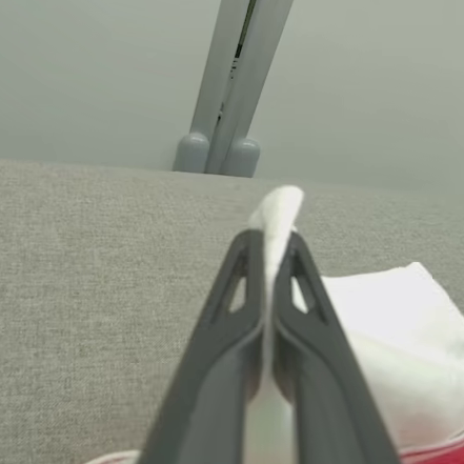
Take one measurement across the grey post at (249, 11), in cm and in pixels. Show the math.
Actual size ≈ 7.6 cm
Endpoints: (220, 4), (285, 21)
Size in the image = √((285 − 220)² + (21 − 4)²) = 67 px
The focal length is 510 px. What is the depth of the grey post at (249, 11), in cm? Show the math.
Depth = focal length × actual size ÷ size in the image = 510 × 7.6 ÷ 67 = 57.9 cm
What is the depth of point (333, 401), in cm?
6.8
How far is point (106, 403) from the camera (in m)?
0.195
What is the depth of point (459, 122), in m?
0.743
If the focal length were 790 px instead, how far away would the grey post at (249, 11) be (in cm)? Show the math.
Depth = focal length × actual size ÷ size in the image = 790 × 7.6 ÷ 67 = 89.6 cm
